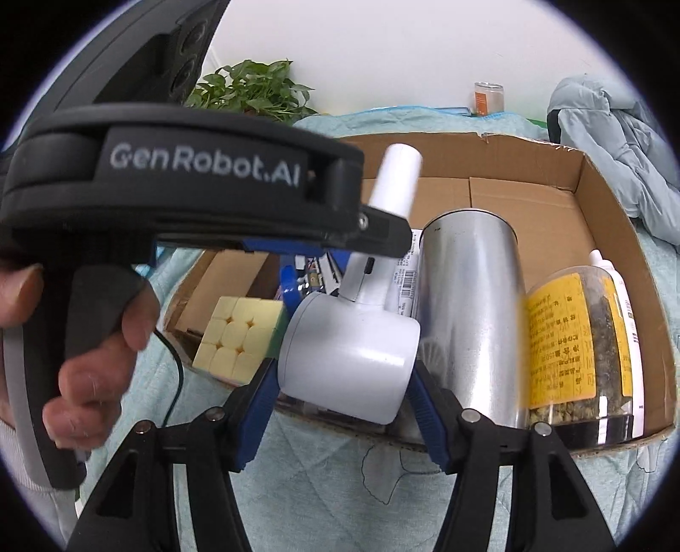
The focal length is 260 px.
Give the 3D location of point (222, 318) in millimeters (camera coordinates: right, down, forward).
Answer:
(-85, 18, 175)

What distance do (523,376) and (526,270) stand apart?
0.160m

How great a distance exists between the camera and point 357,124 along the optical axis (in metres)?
0.630

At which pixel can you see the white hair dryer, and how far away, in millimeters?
[352,361], 113 millimeters

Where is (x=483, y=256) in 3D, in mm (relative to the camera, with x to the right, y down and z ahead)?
(95, -25, 157)

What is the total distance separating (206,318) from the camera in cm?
22.1

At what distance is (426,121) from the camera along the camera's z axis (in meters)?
0.549

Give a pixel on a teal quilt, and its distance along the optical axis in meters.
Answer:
(382,488), 0.160 meters

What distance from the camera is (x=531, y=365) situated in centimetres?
13.4

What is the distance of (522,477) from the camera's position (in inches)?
2.05

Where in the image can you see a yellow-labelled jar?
(574, 339)

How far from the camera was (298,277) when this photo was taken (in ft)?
0.531

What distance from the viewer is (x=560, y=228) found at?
0.783ft

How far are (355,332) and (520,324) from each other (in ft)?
0.338

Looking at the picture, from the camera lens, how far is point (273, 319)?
16.3 centimetres

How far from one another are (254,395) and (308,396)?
34 mm

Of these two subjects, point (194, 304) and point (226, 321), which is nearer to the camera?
point (226, 321)

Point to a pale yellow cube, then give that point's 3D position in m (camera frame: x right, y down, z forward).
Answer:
[233,339], at (-0.072, 0.031, 0.162)

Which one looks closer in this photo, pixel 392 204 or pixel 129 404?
pixel 392 204

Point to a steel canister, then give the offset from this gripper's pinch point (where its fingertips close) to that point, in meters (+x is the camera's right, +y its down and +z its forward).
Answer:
[467, 305], offset (0.075, -0.029, 0.015)

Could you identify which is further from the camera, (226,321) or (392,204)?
(226,321)

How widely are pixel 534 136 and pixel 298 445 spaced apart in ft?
2.462
